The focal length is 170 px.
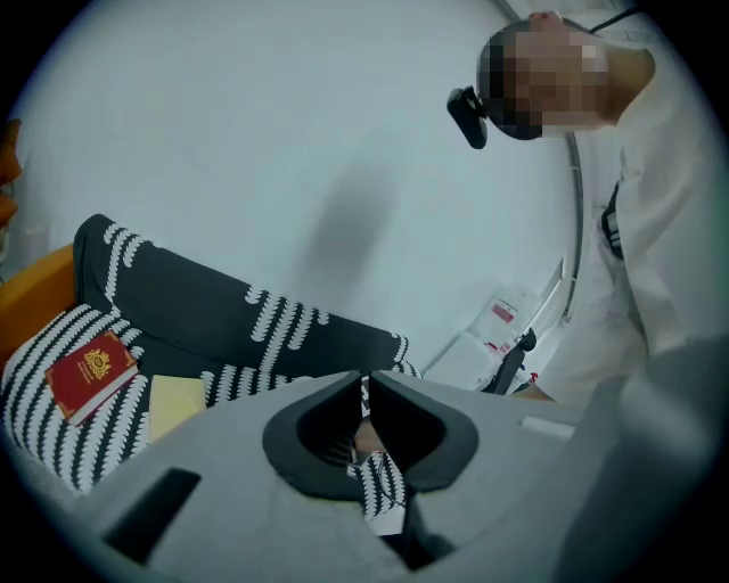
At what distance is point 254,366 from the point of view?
56.1 cm

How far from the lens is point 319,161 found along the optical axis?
1.408 feet

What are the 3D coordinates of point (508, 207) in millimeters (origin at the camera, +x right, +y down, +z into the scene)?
(836, -477, 775)

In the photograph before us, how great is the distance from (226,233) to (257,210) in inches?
5.01

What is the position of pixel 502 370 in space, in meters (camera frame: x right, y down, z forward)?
(1.081, 0.639, 1.062)

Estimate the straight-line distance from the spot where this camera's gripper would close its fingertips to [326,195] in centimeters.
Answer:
52.4

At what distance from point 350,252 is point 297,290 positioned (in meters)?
0.235

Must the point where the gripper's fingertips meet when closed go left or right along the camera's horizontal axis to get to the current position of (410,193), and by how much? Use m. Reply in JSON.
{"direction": "right", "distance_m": 0.158}

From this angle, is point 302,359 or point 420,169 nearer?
point 420,169

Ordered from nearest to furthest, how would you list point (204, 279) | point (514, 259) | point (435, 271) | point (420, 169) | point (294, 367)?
point (204, 279) < point (420, 169) < point (294, 367) < point (435, 271) < point (514, 259)

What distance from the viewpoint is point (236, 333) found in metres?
0.498

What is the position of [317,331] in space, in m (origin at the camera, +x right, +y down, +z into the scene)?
(-0.182, 0.163, 0.634)

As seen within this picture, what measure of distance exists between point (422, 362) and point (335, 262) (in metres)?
0.969

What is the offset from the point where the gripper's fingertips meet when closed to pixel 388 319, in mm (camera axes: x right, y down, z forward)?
(107, 92, 704)

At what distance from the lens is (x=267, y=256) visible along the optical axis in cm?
50.8

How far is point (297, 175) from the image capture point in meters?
0.431

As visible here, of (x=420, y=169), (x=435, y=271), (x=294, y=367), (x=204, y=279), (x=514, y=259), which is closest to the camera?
(x=204, y=279)

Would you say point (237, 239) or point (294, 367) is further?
point (294, 367)

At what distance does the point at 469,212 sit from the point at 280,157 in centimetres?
79.1

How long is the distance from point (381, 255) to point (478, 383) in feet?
3.697

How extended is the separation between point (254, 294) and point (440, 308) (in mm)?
891

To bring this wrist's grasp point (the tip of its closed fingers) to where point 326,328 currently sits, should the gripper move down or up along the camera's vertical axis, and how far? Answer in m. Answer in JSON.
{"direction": "down", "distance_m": 0.100}

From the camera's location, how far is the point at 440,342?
1.093m

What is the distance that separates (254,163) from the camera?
0.371m

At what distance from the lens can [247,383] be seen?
0.509 metres

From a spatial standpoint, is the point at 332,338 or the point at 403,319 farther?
the point at 403,319

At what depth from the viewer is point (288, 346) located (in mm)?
589
